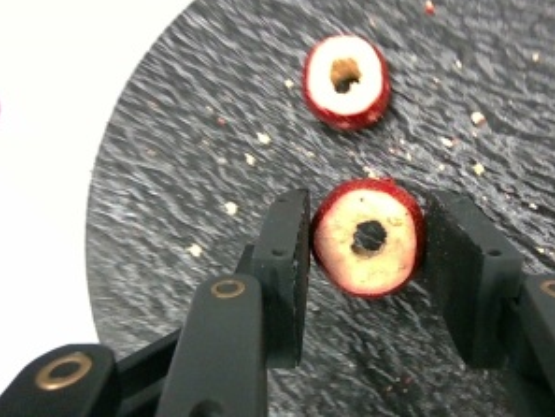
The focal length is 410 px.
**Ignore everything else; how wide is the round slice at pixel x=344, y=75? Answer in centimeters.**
about 2.7 centimeters

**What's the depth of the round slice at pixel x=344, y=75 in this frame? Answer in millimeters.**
about 136 millimeters

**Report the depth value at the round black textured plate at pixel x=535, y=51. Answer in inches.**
about 5.1 inches

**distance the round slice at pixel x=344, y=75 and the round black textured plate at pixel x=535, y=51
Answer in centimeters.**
about 6.1 centimeters

